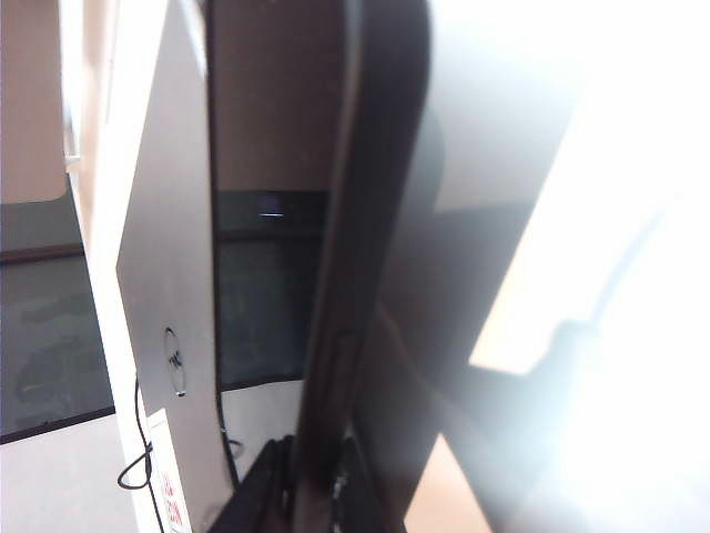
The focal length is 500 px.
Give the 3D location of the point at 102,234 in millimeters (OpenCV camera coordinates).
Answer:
(-310, -36, 607)

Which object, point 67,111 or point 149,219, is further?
point 67,111

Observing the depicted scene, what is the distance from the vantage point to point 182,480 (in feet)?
1.03

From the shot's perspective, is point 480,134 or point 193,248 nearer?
point 480,134

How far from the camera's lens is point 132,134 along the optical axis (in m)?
0.38

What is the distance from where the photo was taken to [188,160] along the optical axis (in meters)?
0.20

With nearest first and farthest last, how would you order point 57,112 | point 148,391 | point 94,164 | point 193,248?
point 193,248, point 148,391, point 94,164, point 57,112

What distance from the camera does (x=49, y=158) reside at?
28.53 inches

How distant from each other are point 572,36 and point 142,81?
0.31 meters

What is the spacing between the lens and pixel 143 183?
0.28m

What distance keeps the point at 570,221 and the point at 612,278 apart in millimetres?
11

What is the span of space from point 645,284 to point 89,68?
561mm

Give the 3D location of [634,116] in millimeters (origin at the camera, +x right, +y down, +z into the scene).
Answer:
(39, -21, 72)

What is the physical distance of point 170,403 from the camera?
314mm

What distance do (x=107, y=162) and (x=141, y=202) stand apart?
242 millimetres

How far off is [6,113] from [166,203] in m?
0.52

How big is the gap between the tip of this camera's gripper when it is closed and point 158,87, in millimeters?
191

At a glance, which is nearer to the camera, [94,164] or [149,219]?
[149,219]

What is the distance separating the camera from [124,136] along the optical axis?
40.3 cm

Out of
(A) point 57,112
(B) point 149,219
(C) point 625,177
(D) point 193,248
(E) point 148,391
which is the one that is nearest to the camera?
(C) point 625,177

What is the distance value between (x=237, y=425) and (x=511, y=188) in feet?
0.52

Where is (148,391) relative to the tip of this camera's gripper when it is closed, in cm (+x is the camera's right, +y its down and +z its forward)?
(-15.0, 5.7, 28.3)

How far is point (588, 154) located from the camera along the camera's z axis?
0.08 metres

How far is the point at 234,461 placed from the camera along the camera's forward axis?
0.21m

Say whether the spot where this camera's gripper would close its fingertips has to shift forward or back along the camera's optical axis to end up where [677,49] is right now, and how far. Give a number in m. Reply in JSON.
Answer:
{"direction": "back", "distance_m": 0.029}

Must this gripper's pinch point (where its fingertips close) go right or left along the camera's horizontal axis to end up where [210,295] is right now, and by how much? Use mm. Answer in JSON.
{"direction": "left", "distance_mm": 52}

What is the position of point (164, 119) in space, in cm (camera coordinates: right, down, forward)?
(-8.6, -6.4, 22.3)
